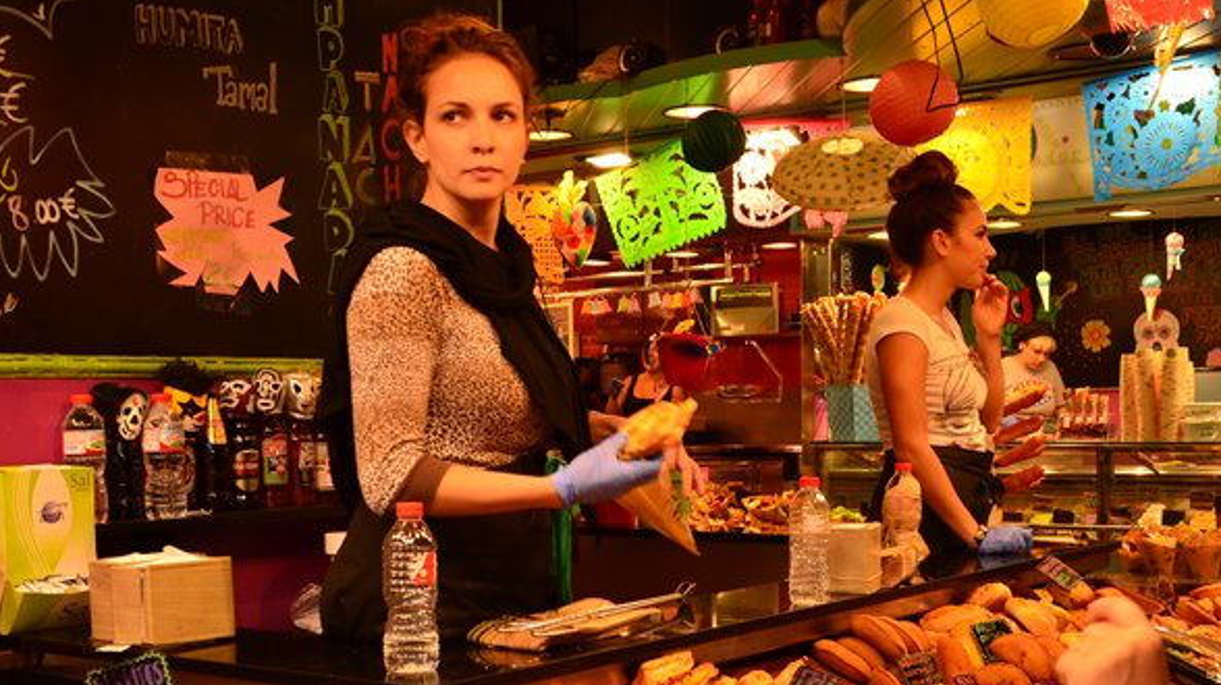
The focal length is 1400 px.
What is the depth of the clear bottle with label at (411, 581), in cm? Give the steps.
Edges: (412, 501), (411, 680)
Real size ≈ 28.6 cm
Size in pixels = √((412 − 411)² + (680 − 501)²) = 179 px
Distance = focal length × real size ÷ size in pixels = 1400 × 28.6 ÷ 179 = 223.7 cm
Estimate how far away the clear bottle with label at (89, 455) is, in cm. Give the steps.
Edges: (91, 395), (95, 518)
Real size ≈ 35.5 cm
Size in pixels = √((95 − 91)² + (518 − 395)²) = 123 px
Distance = focal length × real size ÷ size in pixels = 1400 × 35.5 ÷ 123 = 404.1 cm
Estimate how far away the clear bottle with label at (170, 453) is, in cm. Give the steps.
Edges: (163, 387), (167, 518)
Real size ≈ 39.0 cm
Size in pixels = √((167 − 163)² + (518 − 387)²) = 131 px
Distance = focal length × real size ÷ size in pixels = 1400 × 39.0 ÷ 131 = 416.8 cm
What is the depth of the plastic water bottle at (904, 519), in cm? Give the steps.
Edges: (897, 463), (907, 562)
Real size ≈ 26.8 cm
Size in pixels = √((907 − 897)² + (562 − 463)²) = 100 px
Distance = focal length × real size ÷ size in pixels = 1400 × 26.8 ÷ 100 = 375.2 cm
